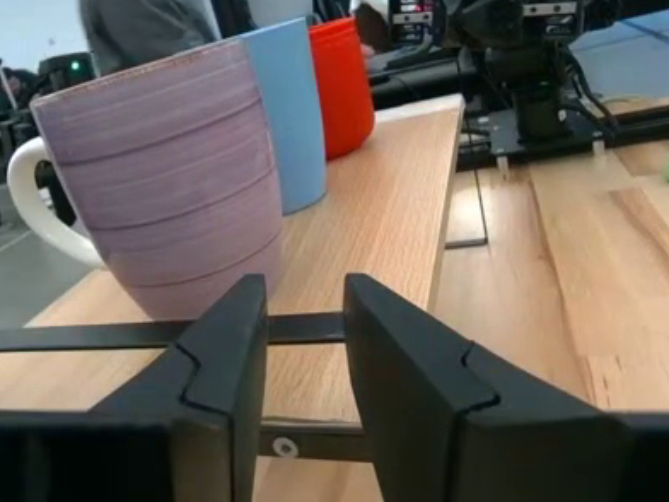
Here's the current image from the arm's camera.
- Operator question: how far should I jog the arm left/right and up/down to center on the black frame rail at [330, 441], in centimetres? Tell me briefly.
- Jog 0.8 centimeters right and 6.2 centimeters down.
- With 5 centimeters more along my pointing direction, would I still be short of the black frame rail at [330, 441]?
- Nope
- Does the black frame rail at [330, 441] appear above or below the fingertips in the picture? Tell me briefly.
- In the picture, the black frame rail at [330, 441] is below the fingertips.
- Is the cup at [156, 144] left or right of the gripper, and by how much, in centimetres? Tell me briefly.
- My estimate is 4.6 centimeters left.
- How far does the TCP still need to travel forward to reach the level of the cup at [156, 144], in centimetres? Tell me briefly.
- About 8.2 centimeters, forward only.
